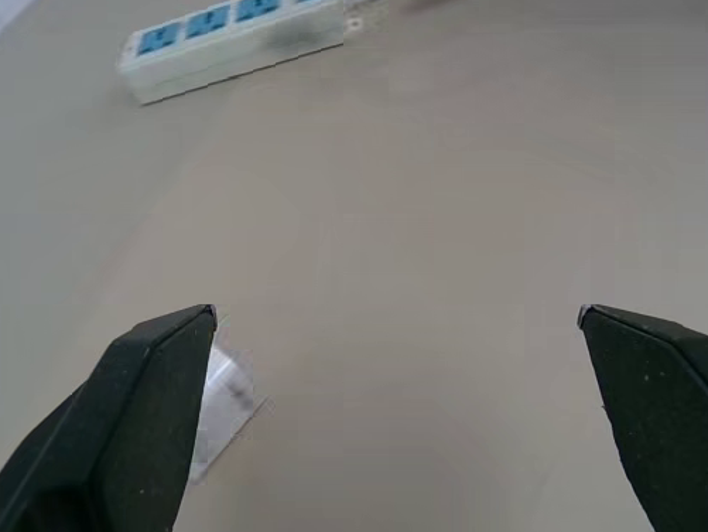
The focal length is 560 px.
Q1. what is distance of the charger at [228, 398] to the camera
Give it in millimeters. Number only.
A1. 221

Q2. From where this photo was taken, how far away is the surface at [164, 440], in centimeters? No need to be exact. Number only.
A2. 8

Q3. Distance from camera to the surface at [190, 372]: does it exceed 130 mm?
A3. nope

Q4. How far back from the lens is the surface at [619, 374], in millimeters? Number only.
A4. 90

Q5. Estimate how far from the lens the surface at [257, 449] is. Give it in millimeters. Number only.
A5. 221

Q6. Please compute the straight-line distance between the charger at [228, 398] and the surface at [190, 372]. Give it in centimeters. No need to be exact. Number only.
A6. 14

